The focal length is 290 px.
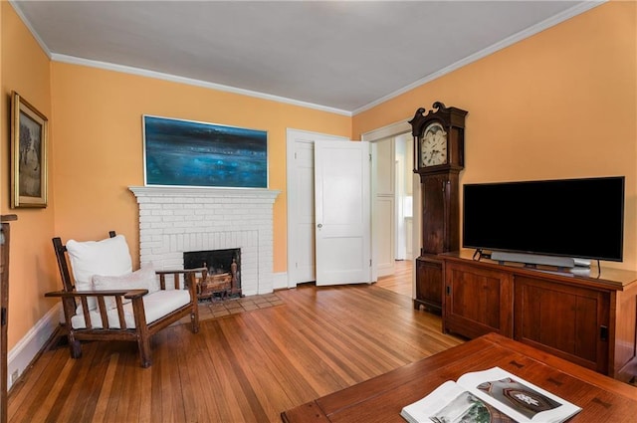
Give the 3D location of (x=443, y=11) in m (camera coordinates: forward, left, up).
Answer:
(2.22, -0.95, 1.52)

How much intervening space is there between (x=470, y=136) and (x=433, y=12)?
1.25m

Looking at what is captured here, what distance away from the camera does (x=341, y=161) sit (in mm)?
4195

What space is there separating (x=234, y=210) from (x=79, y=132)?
172cm

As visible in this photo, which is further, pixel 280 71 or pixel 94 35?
pixel 280 71

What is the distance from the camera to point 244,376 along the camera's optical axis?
200 cm

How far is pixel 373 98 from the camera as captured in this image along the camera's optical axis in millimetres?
4008

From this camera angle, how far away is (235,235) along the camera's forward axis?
3691 mm

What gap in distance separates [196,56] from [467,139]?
2.84m

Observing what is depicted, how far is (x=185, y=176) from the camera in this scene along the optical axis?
3.37 m

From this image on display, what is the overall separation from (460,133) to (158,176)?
3265 mm

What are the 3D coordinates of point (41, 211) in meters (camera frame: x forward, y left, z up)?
(2.50, 2.38, 0.00)

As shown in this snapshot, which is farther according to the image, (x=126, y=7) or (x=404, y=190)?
(x=404, y=190)

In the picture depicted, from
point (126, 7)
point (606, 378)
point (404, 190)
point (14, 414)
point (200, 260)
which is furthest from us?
point (404, 190)

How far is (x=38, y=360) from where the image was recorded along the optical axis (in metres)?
2.17

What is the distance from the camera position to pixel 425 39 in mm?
2588

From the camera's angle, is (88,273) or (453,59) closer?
(88,273)

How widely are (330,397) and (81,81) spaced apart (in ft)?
12.0

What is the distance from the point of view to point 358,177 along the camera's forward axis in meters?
4.25

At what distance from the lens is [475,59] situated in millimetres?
2861

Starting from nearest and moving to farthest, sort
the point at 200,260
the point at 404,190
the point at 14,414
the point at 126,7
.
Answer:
the point at 14,414, the point at 126,7, the point at 200,260, the point at 404,190

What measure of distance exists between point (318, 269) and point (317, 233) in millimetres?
511

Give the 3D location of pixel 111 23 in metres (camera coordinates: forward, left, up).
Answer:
(2.34, 1.66, 1.51)
